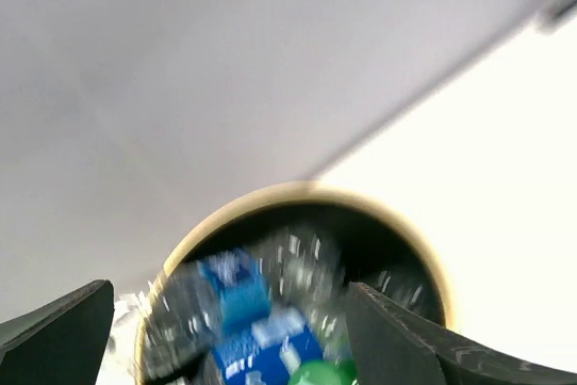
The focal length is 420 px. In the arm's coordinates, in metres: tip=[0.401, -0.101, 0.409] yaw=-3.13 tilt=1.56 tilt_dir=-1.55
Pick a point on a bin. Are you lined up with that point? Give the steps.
Bin: at (376, 238)
Going straight down, the gripper lands at: (291, 373)
Gap right in the image: about 0.055 m
Gap up in the image: about 0.121 m
Image right, in the arm's axes = (cos(yaw), sin(yaw)) = (cos(-3.13), sin(-3.13)) = (-1.000, -0.012)
Image up, in the arm's axes = (-sin(yaw), cos(yaw)) = (0.012, -1.000)
Move = gap right * image right + gap up * image up = 0.055 * (-1.000, -0.012) + 0.121 * (0.012, -1.000) = (-0.054, -0.122) m
Target = tip + move = (0.401, -0.101) + (-0.054, -0.122) = (0.347, -0.223) m
Length of the move = sqrt((-0.054)^2 + (-0.122)^2) = 0.133 m
Lined up (within 0.02 m)? 0.133 >= 0.02, so no
